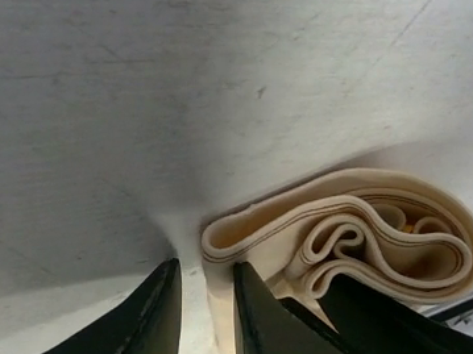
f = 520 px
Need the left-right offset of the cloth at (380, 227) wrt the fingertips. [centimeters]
4.8 centimeters right, approximately.
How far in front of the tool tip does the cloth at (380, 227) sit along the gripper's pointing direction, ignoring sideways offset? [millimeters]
Roughly 8 millimeters ahead of the tips.
